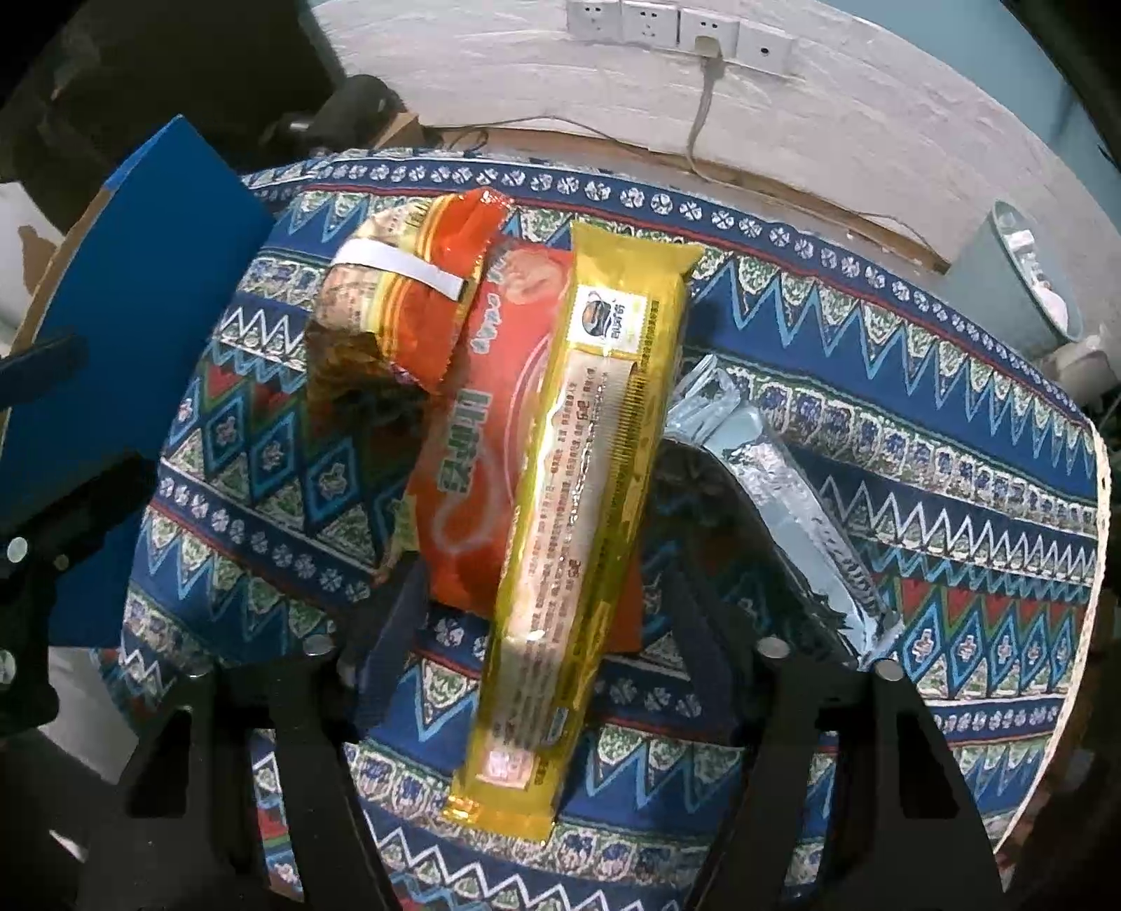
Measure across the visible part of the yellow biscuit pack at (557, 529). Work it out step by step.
Real size ≈ 3.2 cm
Opposite edges: (513, 520), (633, 547)
Apparent size = √((633 − 513)² + (547 − 520)²) = 123 px
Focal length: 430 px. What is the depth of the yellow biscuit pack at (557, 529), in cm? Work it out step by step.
Depth = focal length × real size ÷ apparent size = 430 × 3.2 ÷ 123 = 11.2 cm
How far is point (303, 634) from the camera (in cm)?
15.8
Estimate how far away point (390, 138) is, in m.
0.631
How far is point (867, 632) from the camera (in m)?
0.116
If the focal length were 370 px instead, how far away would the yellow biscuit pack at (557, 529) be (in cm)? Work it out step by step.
Depth = focal length × real size ÷ apparent size = 370 × 3.2 ÷ 123 = 9.6 cm
